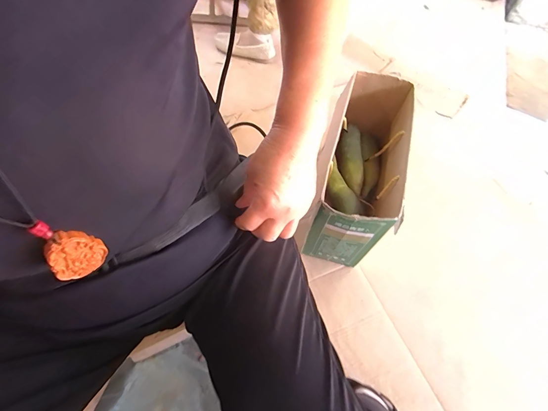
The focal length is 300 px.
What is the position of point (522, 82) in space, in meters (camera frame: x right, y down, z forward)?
(1.010, -0.501, 1.212)

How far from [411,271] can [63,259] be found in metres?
0.734

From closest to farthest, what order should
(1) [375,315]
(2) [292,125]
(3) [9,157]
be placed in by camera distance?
(3) [9,157] → (2) [292,125] → (1) [375,315]

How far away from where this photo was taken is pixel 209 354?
36.3cm

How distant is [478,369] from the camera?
0.649 m

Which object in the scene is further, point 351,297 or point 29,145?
point 351,297

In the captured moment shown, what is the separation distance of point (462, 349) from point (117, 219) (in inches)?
29.62

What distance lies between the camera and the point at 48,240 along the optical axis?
0.190 meters

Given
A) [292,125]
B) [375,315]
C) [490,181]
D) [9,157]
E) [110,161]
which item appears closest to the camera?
[9,157]

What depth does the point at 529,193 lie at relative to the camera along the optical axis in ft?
2.929

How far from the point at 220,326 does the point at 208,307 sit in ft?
0.085

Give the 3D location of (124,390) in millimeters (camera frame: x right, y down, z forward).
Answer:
(-292, 361, 582)

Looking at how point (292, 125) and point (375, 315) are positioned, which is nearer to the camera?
point (292, 125)

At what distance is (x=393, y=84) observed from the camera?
2.236ft

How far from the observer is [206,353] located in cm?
36.8

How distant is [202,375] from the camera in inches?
23.94

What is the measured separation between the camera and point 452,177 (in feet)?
3.298

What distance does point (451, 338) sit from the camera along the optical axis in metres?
0.664

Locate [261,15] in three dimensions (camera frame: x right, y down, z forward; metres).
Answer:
(-0.041, -0.652, 1.020)

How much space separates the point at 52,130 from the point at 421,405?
2.394 ft

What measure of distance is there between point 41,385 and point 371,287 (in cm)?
61.9

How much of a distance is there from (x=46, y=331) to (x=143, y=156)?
9.33 inches

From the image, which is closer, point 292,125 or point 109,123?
point 109,123
